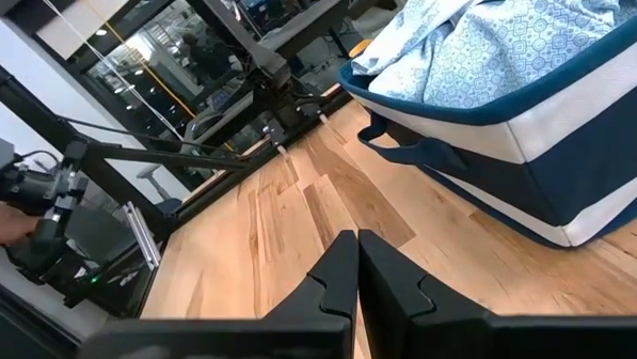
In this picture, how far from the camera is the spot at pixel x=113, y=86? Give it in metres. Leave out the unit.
3.233
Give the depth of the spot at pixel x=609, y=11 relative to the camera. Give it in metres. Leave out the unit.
0.197
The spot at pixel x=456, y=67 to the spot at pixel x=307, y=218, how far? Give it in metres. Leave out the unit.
0.270
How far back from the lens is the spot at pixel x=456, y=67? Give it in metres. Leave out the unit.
0.257
